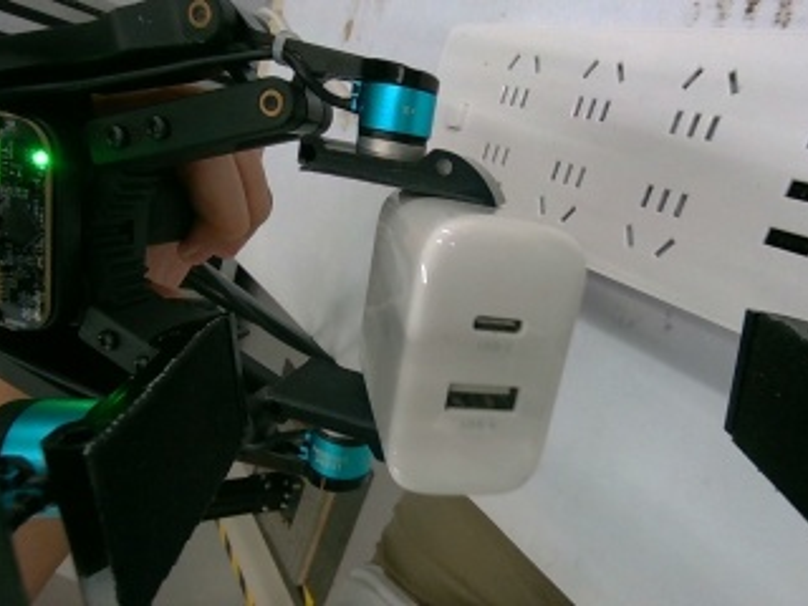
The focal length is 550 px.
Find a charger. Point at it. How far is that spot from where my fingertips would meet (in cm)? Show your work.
Where the fingertips would meet: at (469, 334), depth: about 11.2 cm
Charger: at (475, 281), depth: about 6.7 cm
Forward = object depth - fingertip depth = 6.7 - 11.2 = -4.5 cm
Right of the fingertips: about -0.3 cm
Down from the fingertips: about -0.9 cm
Distance = sqrt(forward^2 + right^2 + down^2) = sqrt((-4.5)^2 + (-0.3)^2 + (-0.9)^2) = 4.6 cm
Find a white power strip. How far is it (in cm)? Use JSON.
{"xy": [736, 157], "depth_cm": 16.5}
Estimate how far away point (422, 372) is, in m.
0.070
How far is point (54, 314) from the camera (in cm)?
9.8
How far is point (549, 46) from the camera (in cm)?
22.3
